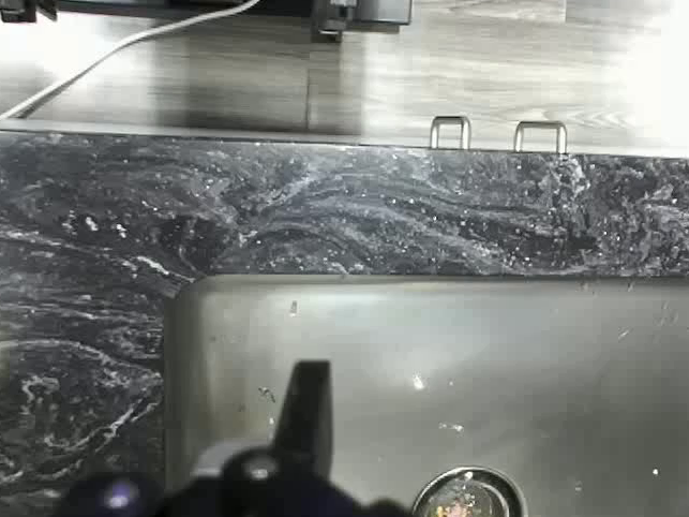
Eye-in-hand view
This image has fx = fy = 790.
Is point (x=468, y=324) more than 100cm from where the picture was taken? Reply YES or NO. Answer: NO
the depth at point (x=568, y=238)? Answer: About 0.53m
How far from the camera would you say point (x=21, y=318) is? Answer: About 0.49m
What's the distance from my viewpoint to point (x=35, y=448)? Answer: About 0.50m
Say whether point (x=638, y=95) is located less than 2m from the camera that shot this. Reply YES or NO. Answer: YES
